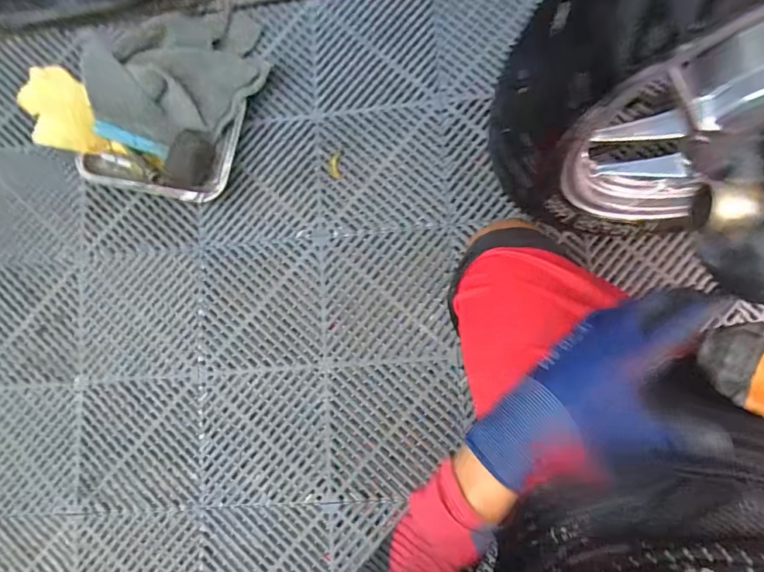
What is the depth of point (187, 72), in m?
0.69
